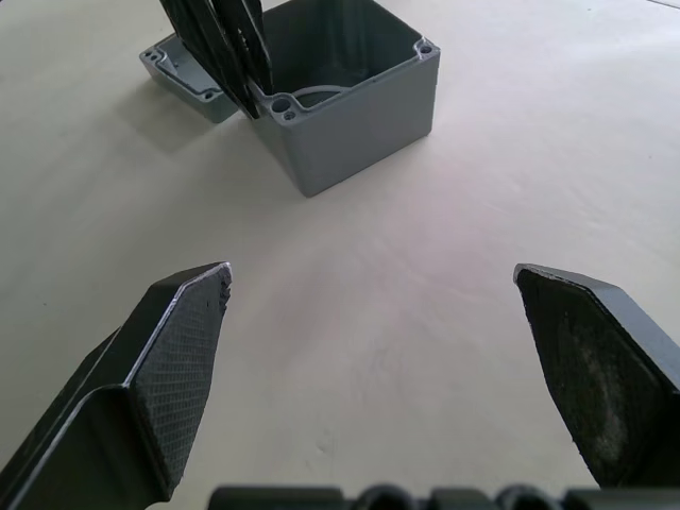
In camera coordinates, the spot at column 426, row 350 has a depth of 13.8 cm.
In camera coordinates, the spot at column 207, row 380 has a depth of 8.9 cm.
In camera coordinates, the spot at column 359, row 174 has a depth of 18.7 cm.
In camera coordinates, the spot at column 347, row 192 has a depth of 18.3 cm.
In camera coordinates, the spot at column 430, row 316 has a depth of 14.4 cm.
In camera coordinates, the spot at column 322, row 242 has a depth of 17.1 cm.
